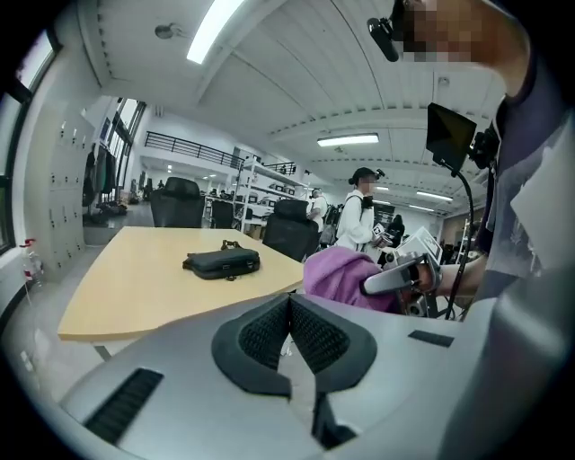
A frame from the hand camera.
Prompt: Depth to the point at (222,117), please.
Response: Approximately 2.39 meters.

Prompt: is the point at (269,159) nearer to camera compared to the point at (231,110)
Yes or no?
Response: No.

Prompt: Range to the point at (389,143)?
Response: Approximately 2.27 meters.

